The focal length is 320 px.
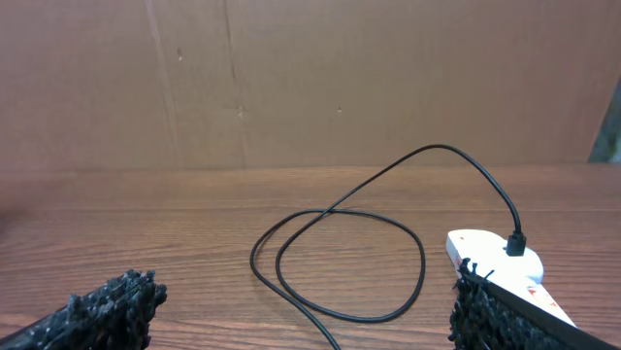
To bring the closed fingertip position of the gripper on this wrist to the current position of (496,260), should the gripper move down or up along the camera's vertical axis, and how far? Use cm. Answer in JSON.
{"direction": "down", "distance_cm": 4.5}

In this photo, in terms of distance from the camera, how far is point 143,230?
463 mm

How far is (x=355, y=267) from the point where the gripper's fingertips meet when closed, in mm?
291

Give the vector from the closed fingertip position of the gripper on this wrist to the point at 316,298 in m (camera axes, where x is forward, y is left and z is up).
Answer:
(0.235, -0.010, -0.097)

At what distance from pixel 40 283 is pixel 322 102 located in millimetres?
490

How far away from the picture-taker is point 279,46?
0.559 metres

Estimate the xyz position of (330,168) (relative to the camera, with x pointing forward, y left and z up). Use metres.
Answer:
(0.632, -0.045, 0.010)

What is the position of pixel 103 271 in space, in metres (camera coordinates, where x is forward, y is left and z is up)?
(0.387, 0.254, -0.122)

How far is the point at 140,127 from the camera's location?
64.4 cm

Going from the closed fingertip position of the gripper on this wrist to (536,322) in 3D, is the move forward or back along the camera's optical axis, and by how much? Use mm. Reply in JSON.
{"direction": "back", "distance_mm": 30}

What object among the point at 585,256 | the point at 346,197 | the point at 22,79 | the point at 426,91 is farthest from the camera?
the point at 22,79

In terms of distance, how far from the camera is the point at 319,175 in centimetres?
60.6

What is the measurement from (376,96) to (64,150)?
2.203 feet

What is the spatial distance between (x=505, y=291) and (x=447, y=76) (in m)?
0.556

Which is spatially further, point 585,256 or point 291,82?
point 291,82

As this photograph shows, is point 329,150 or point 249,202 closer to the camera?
point 249,202

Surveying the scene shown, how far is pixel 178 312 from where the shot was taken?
324 mm

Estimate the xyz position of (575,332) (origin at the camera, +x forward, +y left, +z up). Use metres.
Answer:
(0.060, -0.052, -0.031)

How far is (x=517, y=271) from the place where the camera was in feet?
0.912

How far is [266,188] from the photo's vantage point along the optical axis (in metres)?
0.571

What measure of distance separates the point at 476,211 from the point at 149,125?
619 millimetres

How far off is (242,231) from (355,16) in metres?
0.398

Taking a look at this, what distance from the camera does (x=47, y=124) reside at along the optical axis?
658mm

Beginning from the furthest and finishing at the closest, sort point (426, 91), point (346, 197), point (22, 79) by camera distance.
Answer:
point (22, 79) > point (426, 91) > point (346, 197)

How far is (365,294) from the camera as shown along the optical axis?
1.090 ft

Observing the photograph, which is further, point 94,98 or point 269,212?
point 94,98
